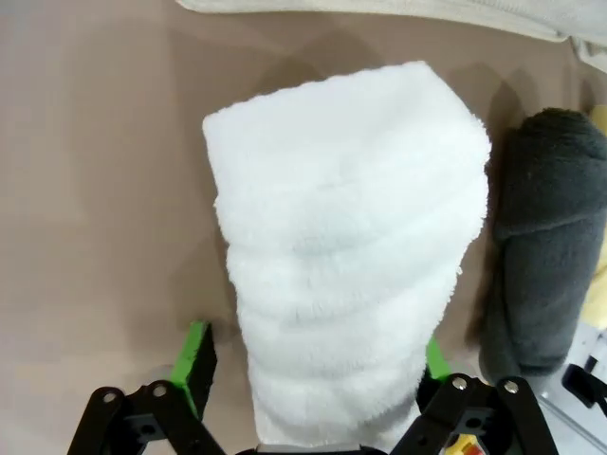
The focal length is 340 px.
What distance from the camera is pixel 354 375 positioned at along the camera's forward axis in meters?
0.093

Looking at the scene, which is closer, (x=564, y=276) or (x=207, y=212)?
(x=207, y=212)

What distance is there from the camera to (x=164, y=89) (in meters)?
0.112

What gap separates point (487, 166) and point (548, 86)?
104mm

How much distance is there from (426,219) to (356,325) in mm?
33

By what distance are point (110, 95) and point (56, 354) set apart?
117mm

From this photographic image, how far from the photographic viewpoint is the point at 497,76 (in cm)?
17.4

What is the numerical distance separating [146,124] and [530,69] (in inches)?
9.57

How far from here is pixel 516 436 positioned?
72mm

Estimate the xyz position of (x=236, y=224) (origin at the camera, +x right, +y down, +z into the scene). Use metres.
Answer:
(-0.016, -0.002, 0.080)

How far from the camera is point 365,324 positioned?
3.45 inches

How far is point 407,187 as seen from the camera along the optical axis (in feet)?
0.256

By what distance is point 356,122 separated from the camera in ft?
0.253

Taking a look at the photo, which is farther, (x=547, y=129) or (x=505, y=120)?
(x=505, y=120)

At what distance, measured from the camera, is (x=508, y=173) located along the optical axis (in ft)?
0.580

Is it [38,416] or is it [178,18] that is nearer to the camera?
[178,18]

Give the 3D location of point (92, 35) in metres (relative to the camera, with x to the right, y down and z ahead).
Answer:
(-0.076, -0.072, 0.093)
